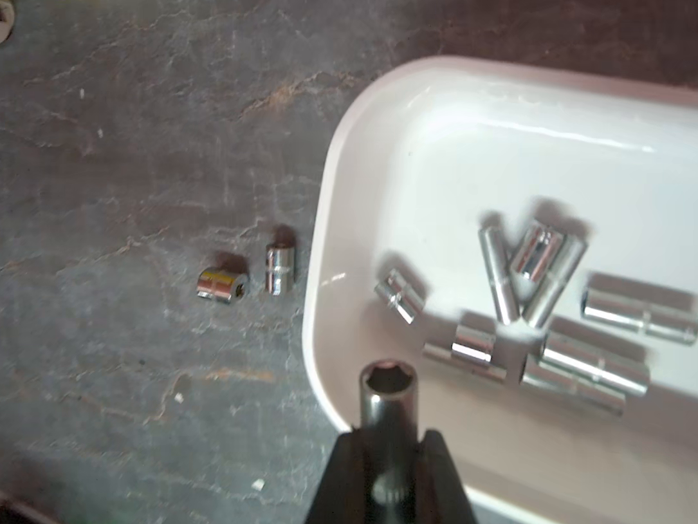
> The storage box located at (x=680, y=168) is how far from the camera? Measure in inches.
7.2 in.
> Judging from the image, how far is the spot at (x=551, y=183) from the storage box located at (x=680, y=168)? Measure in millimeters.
56 mm.
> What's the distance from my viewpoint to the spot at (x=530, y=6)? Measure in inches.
7.7 in.
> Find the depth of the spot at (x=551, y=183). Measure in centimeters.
20.8 cm.
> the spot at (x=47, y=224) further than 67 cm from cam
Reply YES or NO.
NO.
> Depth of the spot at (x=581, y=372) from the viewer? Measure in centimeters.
21.5 cm.
